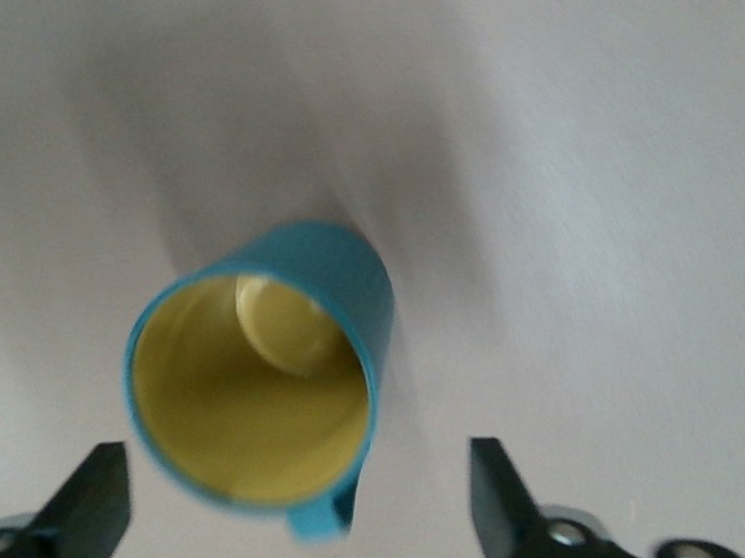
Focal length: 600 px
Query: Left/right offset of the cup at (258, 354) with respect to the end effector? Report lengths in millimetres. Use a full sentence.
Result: With respect to the gripper tips, the lateral displacement of the cup at (258, 354) is 23 millimetres left.
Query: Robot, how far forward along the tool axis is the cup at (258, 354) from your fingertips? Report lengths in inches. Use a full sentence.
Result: The fingertips would draw even with the cup at (258, 354) after a forward move of 3.8 inches.
